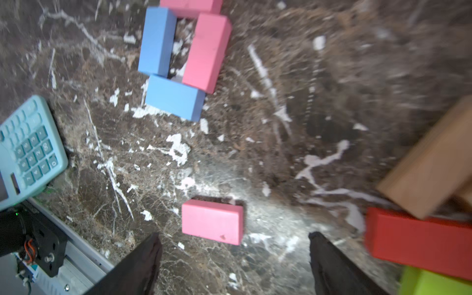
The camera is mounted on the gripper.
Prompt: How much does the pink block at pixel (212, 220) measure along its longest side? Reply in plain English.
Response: Looks like 62 millimeters.

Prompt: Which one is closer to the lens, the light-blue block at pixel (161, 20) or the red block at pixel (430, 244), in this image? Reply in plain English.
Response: The red block, it seems.

